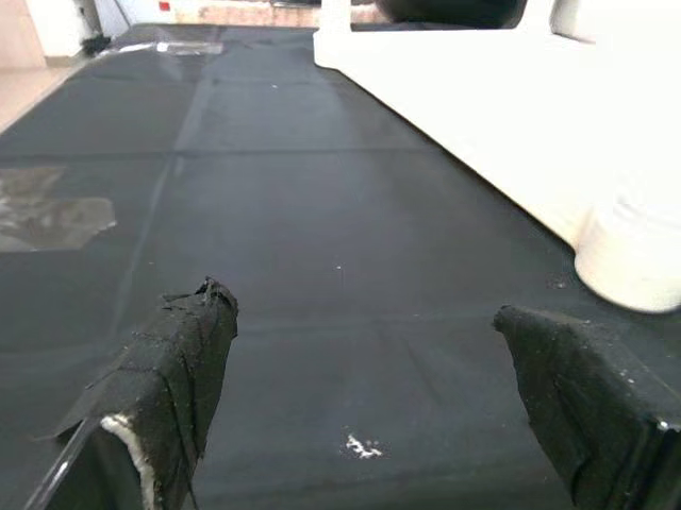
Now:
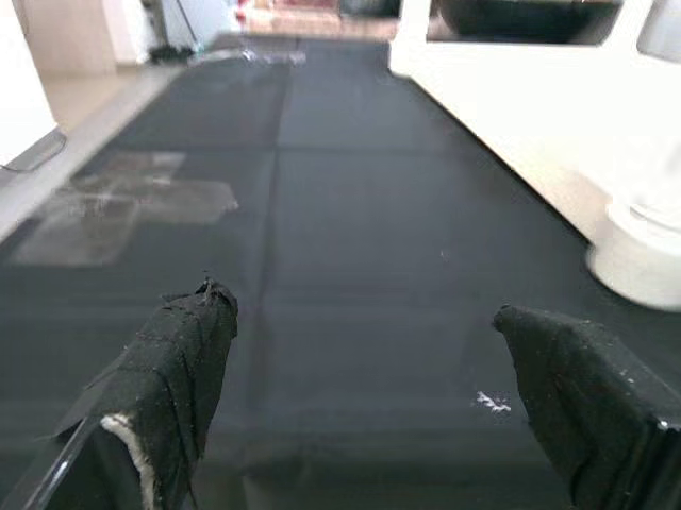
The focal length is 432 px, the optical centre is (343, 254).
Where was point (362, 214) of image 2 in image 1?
[258, 226]
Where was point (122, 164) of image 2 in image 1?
out of view
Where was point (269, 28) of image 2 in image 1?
[196, 16]
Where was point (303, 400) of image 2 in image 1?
hidden
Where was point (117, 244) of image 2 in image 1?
out of view
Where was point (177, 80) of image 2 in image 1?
[71, 78]
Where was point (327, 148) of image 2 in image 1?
[231, 150]
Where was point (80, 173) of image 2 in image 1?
out of view
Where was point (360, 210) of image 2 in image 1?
[256, 222]
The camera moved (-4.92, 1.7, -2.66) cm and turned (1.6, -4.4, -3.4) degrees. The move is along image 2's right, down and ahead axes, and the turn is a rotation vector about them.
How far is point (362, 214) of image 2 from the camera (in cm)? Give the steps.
Same point in image 1: (258, 226)
Lens distortion: small
Corrected for the turn = (258, 226) rotated by (-1.6, 4.4, 3.4) degrees = (294, 234)
Disparity in x = 294 − 362 = -68 px
Pixels from centre = 294 − 343 = -49 px
Depth = (focal length × move right − pixels from centre × move ahead) ÷ disparity = (432 × (-4.92) − (-49) × (-2.66)) ÷ (-68) = (-2125.44 − 130.34) ÷ (-68) = -2255.78 ÷ (-68) = 33.2 cm
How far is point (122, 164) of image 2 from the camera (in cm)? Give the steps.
Same point in image 1: out of view, so can't triangulate
Estimated depth ≈ 36.9 cm
